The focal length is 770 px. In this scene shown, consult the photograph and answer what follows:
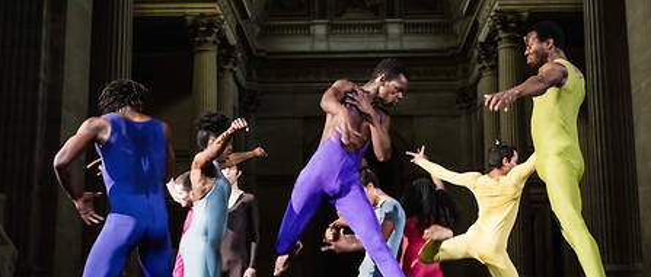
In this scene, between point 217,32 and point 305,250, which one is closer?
point 217,32

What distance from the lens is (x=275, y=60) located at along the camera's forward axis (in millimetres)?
31806

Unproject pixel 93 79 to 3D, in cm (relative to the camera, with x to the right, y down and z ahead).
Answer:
(-435, -111, 1472)

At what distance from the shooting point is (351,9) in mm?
32556

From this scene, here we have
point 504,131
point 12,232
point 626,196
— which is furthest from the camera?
point 504,131

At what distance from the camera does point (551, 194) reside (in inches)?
193

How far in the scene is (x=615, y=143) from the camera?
579 inches

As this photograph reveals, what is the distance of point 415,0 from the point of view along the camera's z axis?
32.6m

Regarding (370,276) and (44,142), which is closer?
(370,276)

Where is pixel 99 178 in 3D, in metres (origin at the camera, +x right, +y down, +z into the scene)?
(-3.76, 0.67, 12.99)

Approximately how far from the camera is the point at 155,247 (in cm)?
448

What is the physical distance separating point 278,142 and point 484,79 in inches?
373

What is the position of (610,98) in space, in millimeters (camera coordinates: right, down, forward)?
(5556, -781, 14843)

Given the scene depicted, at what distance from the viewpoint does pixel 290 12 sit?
32522mm

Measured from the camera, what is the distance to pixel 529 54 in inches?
208

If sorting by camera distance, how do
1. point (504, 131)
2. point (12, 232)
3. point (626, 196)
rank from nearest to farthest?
1. point (12, 232)
2. point (626, 196)
3. point (504, 131)

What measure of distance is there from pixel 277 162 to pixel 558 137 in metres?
26.5

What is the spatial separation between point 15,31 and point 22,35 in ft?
0.46

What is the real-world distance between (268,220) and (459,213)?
24595 millimetres

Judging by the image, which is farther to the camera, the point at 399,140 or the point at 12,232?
the point at 399,140

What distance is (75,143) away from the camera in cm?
432

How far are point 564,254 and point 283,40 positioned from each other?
14.5 metres

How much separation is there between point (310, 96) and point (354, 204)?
27.2 meters
